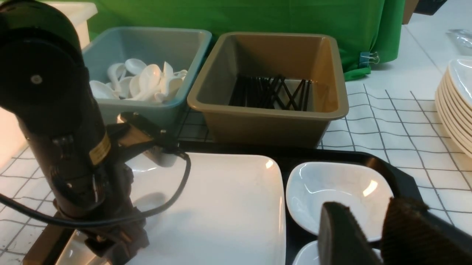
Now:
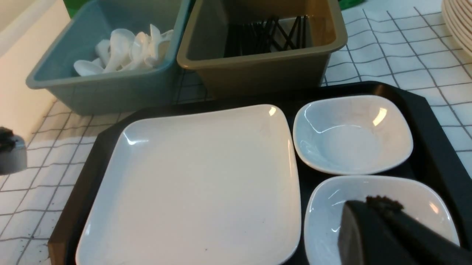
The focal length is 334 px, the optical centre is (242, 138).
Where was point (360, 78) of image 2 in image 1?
[354, 148]
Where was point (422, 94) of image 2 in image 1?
[411, 174]
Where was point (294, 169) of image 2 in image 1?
[282, 225]
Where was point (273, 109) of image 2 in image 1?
[270, 162]
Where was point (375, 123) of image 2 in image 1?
[365, 194]
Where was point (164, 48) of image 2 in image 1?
[174, 86]
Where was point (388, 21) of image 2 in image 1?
[386, 100]
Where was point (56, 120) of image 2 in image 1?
hidden
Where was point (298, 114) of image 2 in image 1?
[293, 171]
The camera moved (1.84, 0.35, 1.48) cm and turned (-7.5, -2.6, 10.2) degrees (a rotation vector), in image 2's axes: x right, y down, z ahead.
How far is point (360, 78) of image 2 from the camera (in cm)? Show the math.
Same point in image 1: (354, 148)
Lens distortion: small
Without the rotation = (354, 148) rotated by (7.5, 2.6, -10.2) degrees = (368, 82)
Parallax in x = 368 - 360 = 8 px, too small to triangulate
Depth by eye ≈ 51.9 cm
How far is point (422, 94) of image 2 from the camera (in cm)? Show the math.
Same point in image 1: (411, 174)
Lens distortion: small
Without the rotation = (411, 174) rotated by (7.5, 2.6, -10.2) degrees = (430, 98)
Parallax in x = 430 - 422 = 8 px, too small to triangulate
Depth by eye ≈ 46.9 cm
